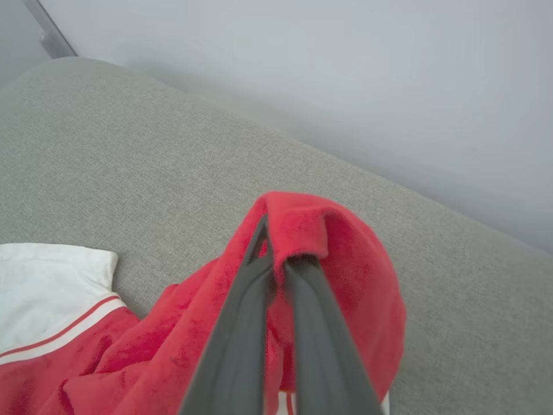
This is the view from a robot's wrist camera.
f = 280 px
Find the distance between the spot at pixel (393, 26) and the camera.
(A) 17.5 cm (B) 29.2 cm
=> (B) 29.2 cm
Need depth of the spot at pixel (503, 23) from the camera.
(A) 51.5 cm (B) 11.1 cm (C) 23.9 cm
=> (C) 23.9 cm
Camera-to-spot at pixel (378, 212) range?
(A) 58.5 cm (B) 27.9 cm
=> (B) 27.9 cm
